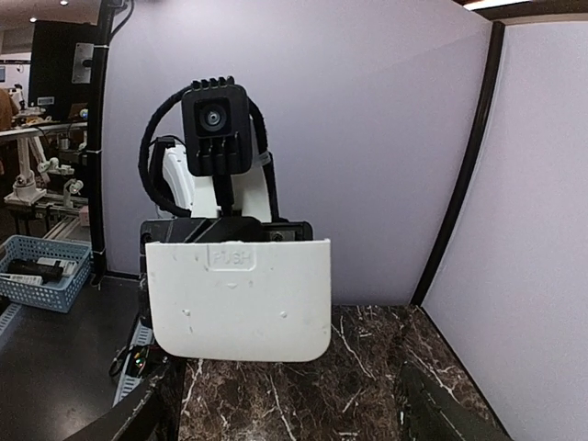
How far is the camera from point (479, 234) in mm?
785

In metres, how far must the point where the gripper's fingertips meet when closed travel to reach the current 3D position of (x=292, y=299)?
0.033

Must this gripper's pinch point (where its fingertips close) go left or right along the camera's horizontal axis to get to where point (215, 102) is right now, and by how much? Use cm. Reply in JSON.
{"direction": "left", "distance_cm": 3.8}

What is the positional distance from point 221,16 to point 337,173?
0.479 m

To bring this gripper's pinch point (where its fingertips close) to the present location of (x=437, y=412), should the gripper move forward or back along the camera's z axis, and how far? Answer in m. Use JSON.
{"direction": "back", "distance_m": 0.031}

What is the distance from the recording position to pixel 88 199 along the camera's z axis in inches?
27.93

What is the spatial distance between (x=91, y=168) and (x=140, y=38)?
0.338 m

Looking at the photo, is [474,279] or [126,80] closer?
[126,80]

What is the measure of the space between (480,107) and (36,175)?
65.36 inches

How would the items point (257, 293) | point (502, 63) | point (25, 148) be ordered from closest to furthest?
point (257, 293)
point (502, 63)
point (25, 148)

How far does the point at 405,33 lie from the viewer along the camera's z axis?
2.165 feet

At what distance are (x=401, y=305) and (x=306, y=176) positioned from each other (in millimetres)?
532

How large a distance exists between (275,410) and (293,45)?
2.554 feet

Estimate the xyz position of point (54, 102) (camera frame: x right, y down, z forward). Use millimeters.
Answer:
(-614, -316, 641)

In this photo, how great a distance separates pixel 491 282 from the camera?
0.706 m

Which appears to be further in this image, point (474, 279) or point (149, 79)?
point (474, 279)

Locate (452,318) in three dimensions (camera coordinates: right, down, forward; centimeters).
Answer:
(50.7, 29.5, 83.4)

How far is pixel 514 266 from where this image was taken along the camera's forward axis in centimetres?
63.8

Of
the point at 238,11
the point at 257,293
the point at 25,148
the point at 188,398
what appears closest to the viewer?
the point at 257,293

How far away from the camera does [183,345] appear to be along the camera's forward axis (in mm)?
85

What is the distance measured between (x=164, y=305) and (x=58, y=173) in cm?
134.3

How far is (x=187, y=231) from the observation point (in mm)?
140

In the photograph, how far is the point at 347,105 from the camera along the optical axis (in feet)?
2.374

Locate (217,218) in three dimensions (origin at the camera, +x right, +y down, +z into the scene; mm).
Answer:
(-37, -2, 167)

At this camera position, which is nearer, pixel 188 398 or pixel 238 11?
pixel 188 398

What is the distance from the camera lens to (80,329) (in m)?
0.596

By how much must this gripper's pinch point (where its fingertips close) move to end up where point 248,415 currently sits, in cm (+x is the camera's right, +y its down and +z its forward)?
(-7.0, 31.6, 42.3)
